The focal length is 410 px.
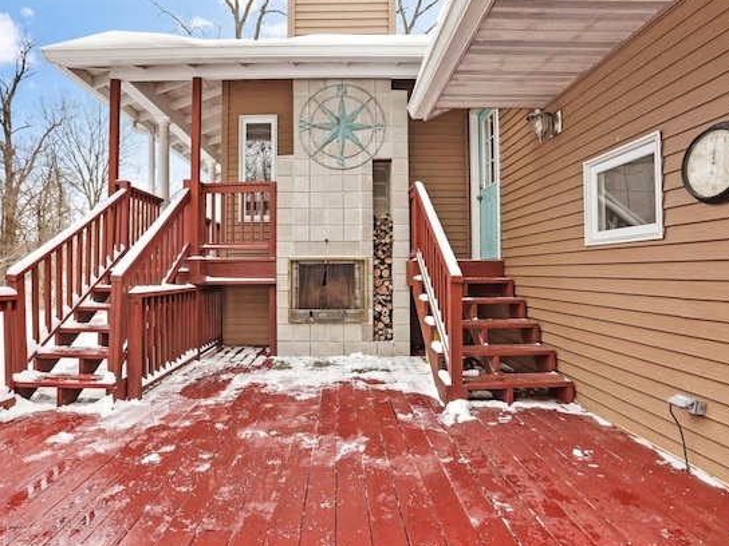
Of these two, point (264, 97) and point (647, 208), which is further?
point (264, 97)

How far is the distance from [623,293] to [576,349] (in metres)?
0.68

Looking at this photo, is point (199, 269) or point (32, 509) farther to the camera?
point (199, 269)

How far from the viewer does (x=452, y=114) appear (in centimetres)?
587

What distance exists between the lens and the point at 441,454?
7.80 feet

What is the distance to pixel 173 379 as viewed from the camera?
3795 millimetres

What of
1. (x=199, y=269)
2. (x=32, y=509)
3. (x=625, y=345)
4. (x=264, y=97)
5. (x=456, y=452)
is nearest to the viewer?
(x=32, y=509)

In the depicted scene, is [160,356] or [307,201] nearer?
[160,356]

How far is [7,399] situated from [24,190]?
1107 centimetres

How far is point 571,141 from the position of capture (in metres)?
3.42

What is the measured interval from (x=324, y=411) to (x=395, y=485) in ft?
3.66

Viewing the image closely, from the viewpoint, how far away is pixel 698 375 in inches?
90.4

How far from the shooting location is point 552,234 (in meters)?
3.66

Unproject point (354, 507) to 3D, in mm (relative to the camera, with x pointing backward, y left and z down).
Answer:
(-1818, 49, 1036)

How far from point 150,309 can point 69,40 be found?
3839 mm

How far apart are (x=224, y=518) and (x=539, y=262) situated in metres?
3.28

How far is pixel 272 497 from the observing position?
1884 millimetres

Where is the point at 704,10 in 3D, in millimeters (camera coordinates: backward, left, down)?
(-2220, -1757, -1369)

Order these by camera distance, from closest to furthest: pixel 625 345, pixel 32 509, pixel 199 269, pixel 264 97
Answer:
pixel 32 509 → pixel 625 345 → pixel 199 269 → pixel 264 97

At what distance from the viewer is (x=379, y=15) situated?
671 cm

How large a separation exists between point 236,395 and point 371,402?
1131mm

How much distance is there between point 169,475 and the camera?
2052mm

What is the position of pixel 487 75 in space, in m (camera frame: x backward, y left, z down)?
(-3.14, -0.92, -1.50)
